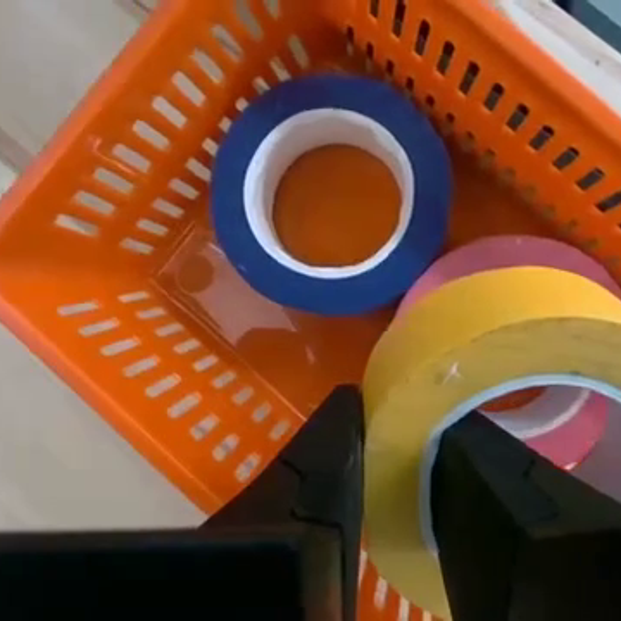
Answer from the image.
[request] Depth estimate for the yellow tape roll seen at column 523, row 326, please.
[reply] 3.1 inches
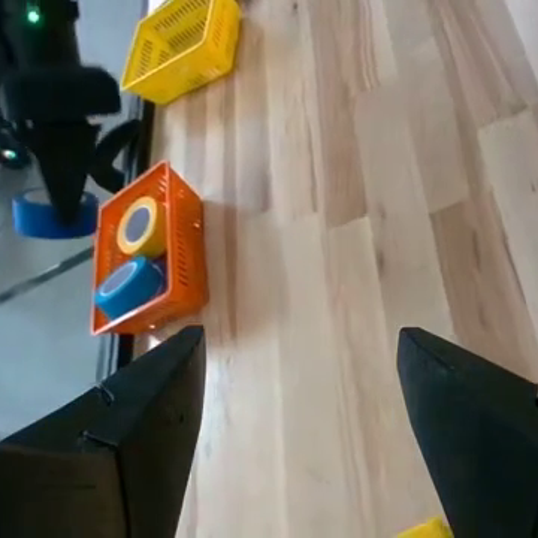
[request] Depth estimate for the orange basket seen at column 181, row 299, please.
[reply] 16.7 inches
